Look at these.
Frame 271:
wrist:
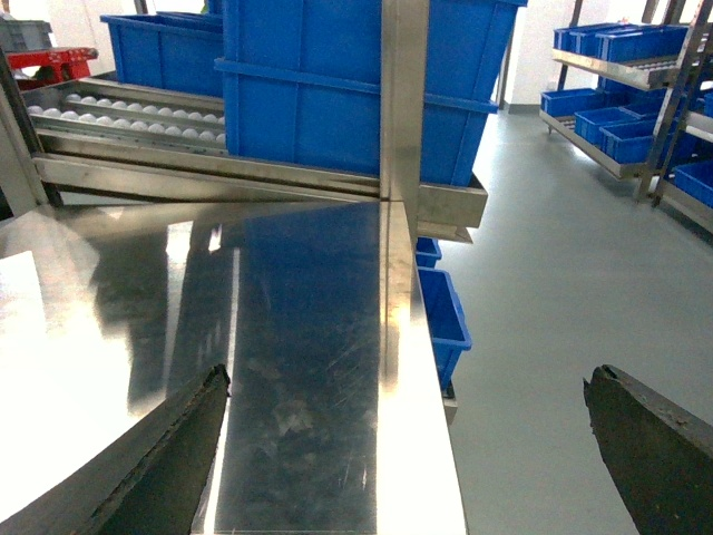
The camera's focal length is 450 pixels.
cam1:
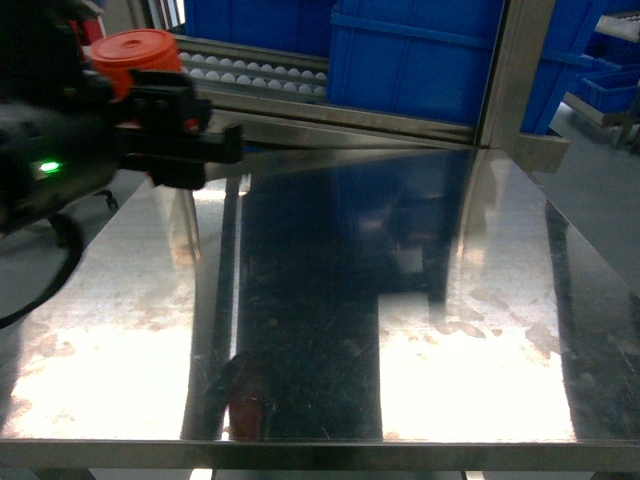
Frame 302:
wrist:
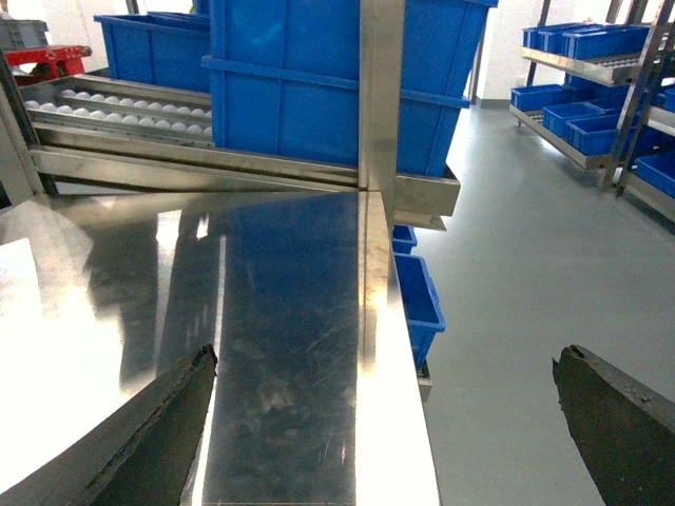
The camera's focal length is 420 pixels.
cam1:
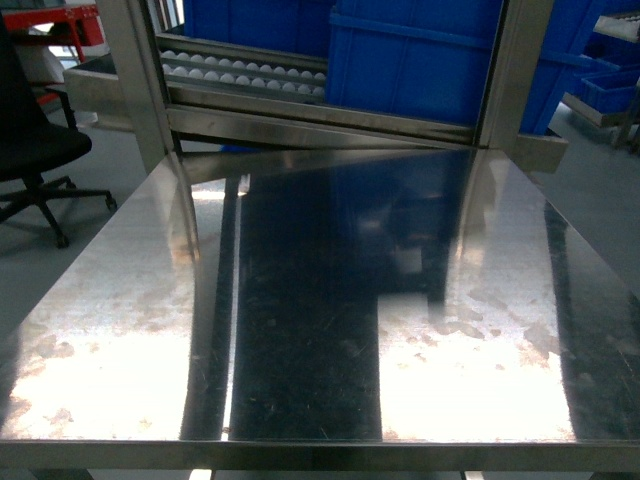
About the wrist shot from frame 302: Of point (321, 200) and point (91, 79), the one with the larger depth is point (91, 79).
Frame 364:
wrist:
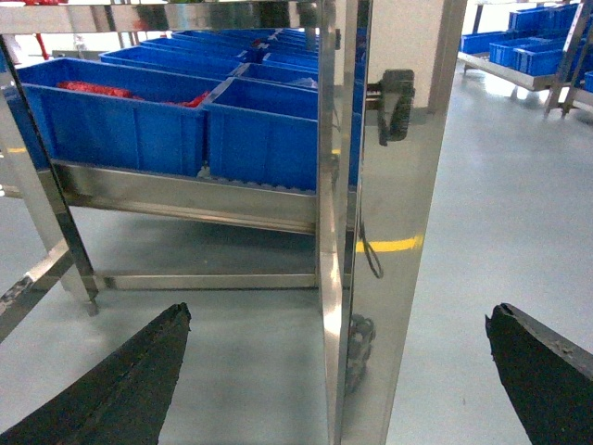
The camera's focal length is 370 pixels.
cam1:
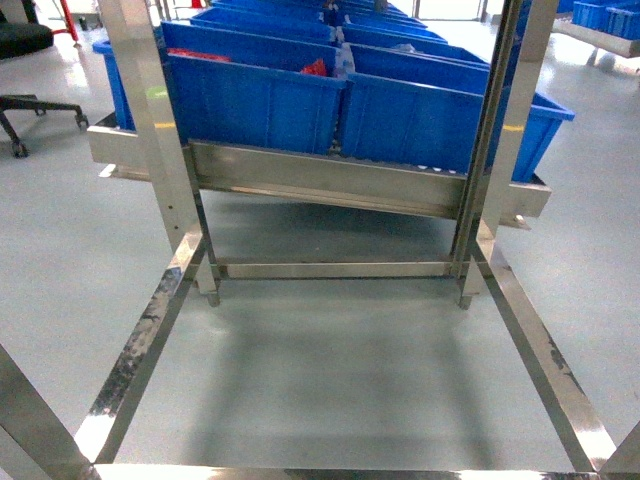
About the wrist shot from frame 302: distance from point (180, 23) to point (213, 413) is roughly 1249 mm
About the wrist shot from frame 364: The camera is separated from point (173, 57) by 1397 mm.
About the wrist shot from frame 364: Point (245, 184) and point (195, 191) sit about 112 mm from each other.
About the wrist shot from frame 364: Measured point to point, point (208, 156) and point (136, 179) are 168 mm apart.
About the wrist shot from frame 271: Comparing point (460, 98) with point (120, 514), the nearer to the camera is point (120, 514).
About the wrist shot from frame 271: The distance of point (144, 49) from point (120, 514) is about 1323 mm.
